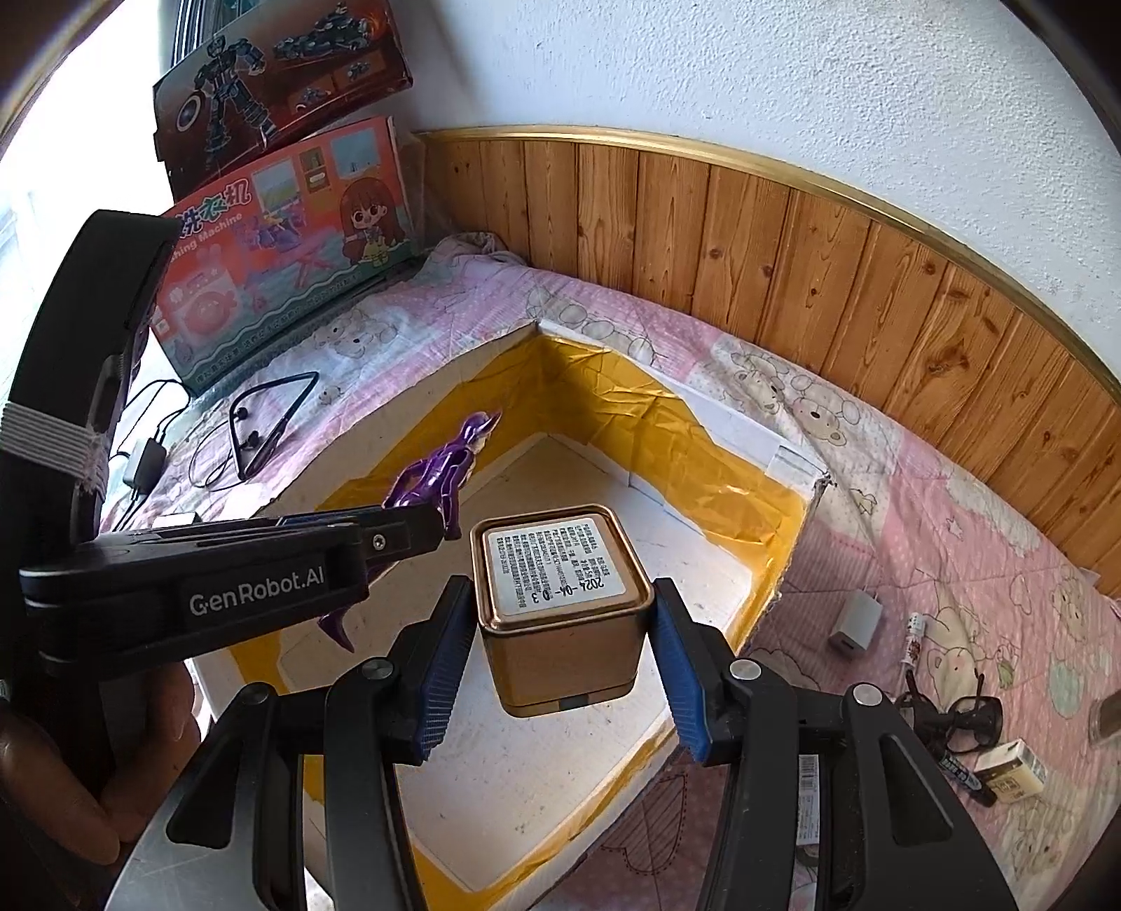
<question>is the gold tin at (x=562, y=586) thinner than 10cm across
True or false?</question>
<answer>True</answer>
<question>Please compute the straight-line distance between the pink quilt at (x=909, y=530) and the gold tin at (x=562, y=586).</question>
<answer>That's roughly 37.7cm.</answer>
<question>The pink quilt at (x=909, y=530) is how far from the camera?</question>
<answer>Approximately 30.3cm.</answer>
